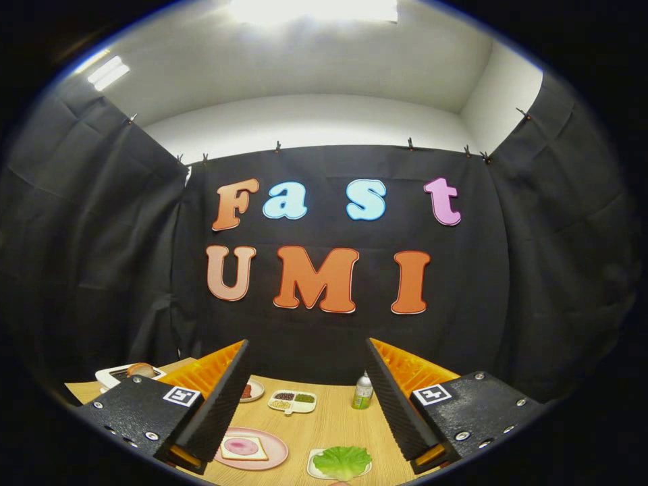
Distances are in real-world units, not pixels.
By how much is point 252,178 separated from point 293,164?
0.867 feet

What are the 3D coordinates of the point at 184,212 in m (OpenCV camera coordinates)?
(-0.919, -0.240, 1.252)

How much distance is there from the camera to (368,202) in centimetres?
105.9

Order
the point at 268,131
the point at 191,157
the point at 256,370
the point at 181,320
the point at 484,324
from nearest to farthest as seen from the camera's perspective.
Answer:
the point at 484,324 < the point at 256,370 < the point at 181,320 < the point at 191,157 < the point at 268,131

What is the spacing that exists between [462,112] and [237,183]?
3.55 meters

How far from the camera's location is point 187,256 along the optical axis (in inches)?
45.01

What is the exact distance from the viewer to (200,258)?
1.13 metres

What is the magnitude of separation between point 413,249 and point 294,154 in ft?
3.03

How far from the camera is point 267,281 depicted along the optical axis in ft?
3.28

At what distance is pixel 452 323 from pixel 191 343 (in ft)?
4.64

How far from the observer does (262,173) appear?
123.0 centimetres

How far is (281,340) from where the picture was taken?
908 millimetres

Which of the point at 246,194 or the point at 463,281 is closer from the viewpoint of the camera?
the point at 463,281

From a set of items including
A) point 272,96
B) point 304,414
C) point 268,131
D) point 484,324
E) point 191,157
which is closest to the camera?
point 304,414

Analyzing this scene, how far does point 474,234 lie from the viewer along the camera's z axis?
94.1 centimetres

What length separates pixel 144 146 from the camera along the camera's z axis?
899 millimetres

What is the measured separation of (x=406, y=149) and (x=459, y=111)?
105.38 inches

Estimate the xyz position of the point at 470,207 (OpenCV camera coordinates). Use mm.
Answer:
(796, -226, 996)

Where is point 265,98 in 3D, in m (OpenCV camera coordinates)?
(-0.786, -2.392, 2.451)

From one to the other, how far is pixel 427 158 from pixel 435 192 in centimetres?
30.2

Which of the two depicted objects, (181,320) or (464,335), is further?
(181,320)

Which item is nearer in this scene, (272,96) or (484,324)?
(484,324)

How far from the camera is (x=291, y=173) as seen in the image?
46.97 inches
